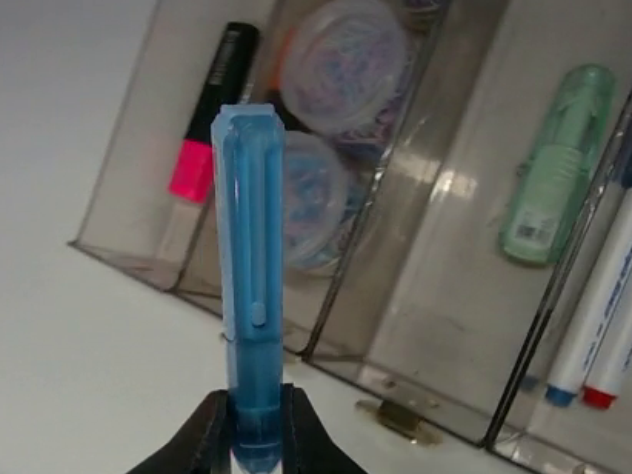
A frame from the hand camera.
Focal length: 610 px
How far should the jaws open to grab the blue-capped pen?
1.3 cm
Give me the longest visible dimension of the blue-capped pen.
8.0 cm
